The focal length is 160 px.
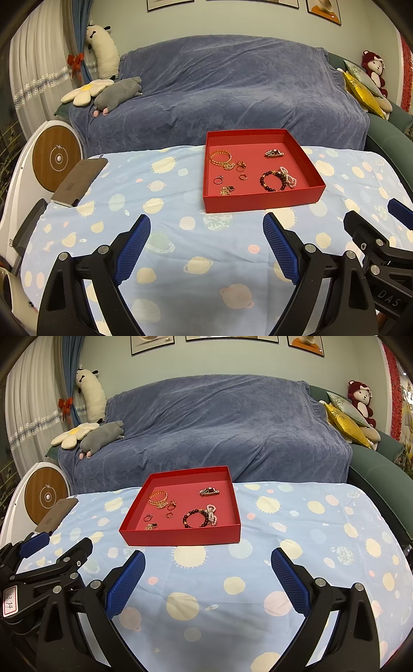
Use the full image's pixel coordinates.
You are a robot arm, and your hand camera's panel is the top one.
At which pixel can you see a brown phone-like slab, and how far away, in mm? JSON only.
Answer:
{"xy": [80, 178], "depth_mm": 389}

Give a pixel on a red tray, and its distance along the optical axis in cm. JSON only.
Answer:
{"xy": [261, 204], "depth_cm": 27.8}

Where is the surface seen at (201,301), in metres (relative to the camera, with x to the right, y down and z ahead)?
(-0.009, 0.183, 0.175)

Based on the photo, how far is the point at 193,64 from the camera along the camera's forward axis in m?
1.024

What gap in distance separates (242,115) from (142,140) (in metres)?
0.615

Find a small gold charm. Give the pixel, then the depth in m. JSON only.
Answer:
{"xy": [227, 190], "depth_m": 0.336}

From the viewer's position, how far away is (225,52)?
98.6 centimetres

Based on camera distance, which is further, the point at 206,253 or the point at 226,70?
the point at 226,70

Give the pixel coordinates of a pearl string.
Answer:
(288, 177)

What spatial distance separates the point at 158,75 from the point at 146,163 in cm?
114.3

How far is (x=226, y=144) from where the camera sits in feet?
1.526

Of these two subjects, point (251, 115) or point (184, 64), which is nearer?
point (251, 115)

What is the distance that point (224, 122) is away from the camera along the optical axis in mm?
827

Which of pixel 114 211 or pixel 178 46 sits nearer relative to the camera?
pixel 114 211

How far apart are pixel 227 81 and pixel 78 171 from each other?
106.9 cm

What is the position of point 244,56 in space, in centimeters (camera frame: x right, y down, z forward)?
(29.3, -91.9, 97.8)

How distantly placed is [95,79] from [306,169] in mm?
2039

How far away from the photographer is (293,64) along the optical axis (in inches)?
38.13

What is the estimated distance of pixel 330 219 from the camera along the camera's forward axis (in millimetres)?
247

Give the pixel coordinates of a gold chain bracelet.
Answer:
(221, 157)

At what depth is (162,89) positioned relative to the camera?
1105mm

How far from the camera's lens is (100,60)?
3.631 ft

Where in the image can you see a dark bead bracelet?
(270, 178)
